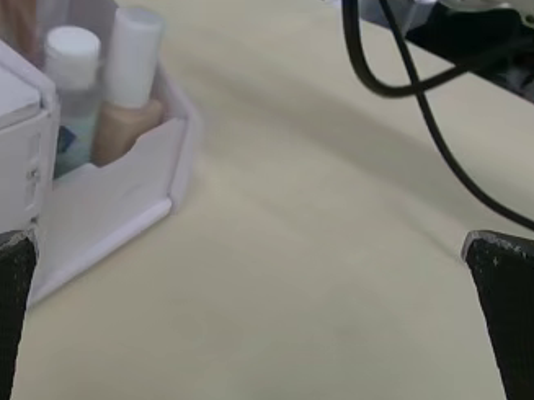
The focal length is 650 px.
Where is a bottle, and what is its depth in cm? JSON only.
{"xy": [133, 113], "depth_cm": 32.0}
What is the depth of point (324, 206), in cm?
42.1
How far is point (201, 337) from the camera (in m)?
0.32
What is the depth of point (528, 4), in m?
0.28
